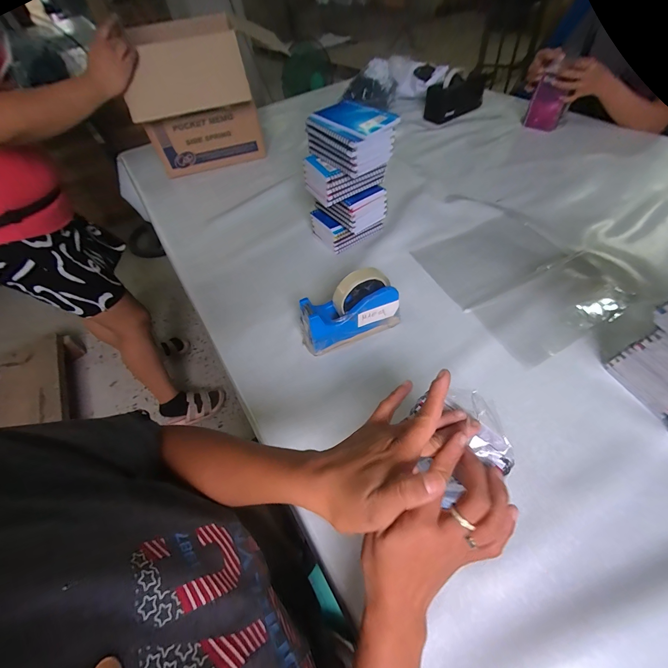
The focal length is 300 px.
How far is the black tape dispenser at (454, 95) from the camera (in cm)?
100.0
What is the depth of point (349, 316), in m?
0.457
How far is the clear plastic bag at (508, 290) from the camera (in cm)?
57.6
